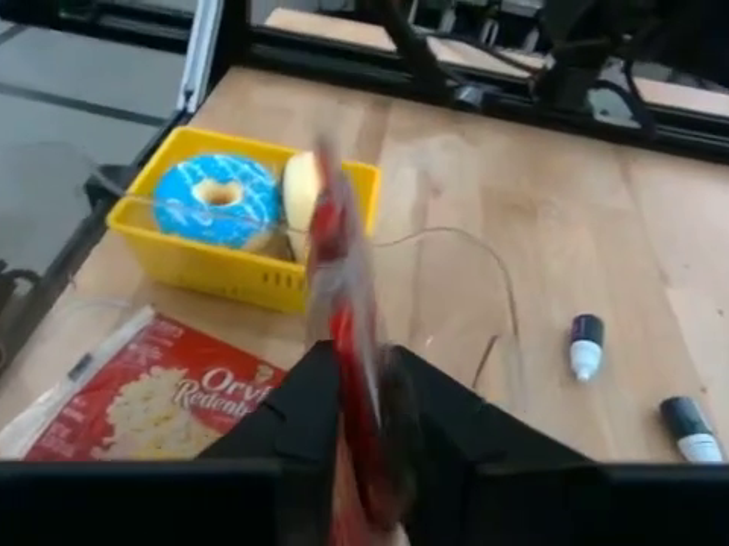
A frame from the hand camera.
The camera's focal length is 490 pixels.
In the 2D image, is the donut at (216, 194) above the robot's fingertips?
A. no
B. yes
B
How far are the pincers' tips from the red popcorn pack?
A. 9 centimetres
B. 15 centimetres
B
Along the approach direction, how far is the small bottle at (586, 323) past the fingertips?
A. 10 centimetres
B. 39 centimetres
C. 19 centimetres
C
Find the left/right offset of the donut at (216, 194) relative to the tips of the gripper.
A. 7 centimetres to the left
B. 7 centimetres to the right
A
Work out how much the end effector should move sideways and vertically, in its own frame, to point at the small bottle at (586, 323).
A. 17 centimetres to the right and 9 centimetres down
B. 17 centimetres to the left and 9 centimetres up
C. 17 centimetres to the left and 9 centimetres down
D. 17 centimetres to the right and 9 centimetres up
A
